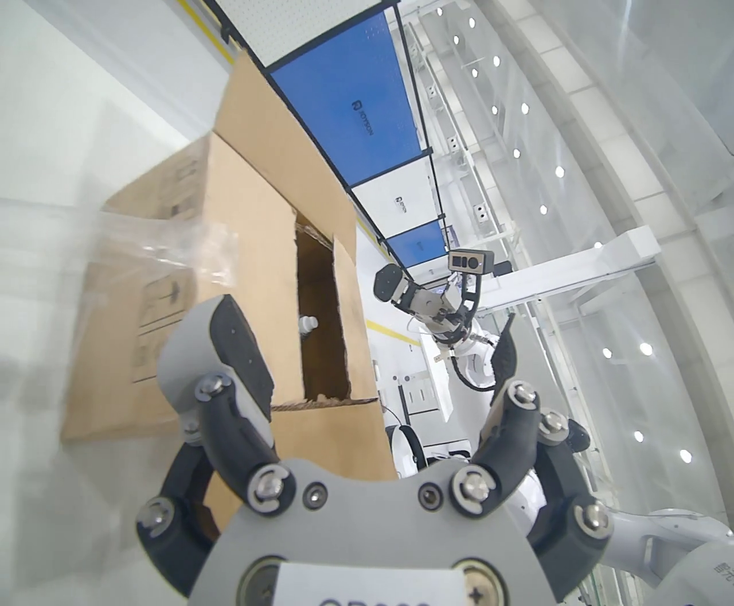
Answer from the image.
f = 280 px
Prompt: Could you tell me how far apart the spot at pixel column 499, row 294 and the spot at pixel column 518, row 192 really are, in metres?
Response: 2.506 metres

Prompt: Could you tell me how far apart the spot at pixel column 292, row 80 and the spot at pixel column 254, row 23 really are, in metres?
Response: 0.425 metres

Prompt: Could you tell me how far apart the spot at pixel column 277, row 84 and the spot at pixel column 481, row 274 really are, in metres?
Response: 2.522 metres

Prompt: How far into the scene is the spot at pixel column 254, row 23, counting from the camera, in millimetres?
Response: 1675 millimetres

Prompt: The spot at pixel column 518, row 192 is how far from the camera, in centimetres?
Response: 600.4 centimetres

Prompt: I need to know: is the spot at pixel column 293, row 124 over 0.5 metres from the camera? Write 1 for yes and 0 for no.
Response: 0

